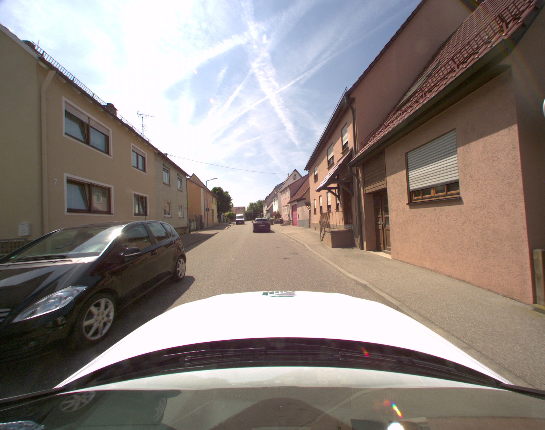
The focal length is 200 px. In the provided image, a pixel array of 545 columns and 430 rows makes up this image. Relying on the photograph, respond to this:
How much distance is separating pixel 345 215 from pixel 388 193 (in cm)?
384

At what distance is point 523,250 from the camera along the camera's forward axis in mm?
2892

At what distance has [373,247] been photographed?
25.7ft

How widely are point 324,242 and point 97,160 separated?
1106cm

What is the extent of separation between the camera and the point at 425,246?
4772 millimetres

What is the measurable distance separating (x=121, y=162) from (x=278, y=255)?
32.5 ft

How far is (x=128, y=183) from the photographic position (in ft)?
37.4

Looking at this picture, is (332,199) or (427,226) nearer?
(427,226)

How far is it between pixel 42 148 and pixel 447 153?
11345mm

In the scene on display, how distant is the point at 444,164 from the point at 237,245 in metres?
8.90

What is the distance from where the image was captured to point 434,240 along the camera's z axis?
4.48 meters

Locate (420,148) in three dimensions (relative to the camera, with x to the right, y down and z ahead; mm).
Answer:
(3415, -1528, 4818)

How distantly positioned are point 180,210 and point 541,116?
21891 mm

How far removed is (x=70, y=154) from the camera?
7704 millimetres

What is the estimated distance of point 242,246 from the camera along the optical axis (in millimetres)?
10199

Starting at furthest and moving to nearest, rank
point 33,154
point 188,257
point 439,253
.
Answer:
point 33,154, point 188,257, point 439,253

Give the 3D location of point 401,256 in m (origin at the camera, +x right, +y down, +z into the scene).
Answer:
(3.50, 1.19, 5.71)

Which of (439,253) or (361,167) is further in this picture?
(361,167)

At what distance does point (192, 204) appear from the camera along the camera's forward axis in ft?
100

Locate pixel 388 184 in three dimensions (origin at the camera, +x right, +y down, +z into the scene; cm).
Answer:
(339, -89, 616)

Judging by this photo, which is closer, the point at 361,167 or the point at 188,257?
the point at 188,257

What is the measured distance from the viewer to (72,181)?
8069mm

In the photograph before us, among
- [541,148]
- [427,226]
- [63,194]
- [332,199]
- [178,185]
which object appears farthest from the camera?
[178,185]
